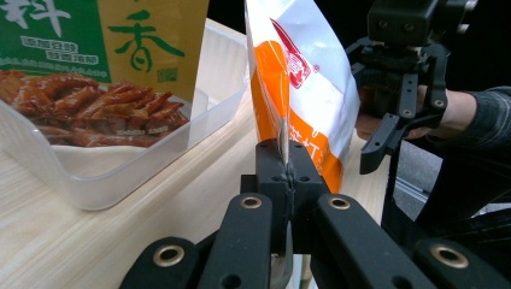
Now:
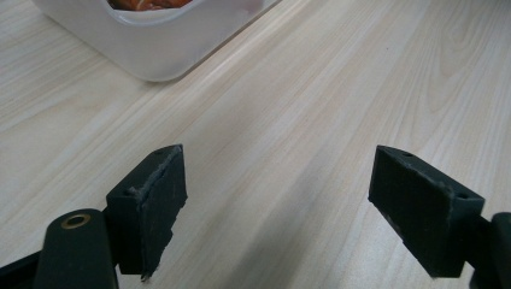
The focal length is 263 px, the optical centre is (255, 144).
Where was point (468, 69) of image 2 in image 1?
hidden
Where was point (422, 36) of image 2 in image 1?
hidden
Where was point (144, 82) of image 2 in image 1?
[81, 210]
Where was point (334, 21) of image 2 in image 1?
[242, 156]
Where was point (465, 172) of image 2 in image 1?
hidden
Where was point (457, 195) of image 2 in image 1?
on the gripper
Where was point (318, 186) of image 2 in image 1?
out of view
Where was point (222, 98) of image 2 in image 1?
[146, 222]
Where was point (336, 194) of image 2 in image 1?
out of view
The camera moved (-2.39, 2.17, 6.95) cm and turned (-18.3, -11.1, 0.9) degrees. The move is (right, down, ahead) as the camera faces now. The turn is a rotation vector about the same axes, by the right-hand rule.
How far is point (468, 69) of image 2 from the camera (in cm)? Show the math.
Match in image 1: hidden, so can't triangulate
Depth: about 20.8 cm
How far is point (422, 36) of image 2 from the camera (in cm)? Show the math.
Match in image 1: hidden, so can't triangulate
Depth: about 22.3 cm
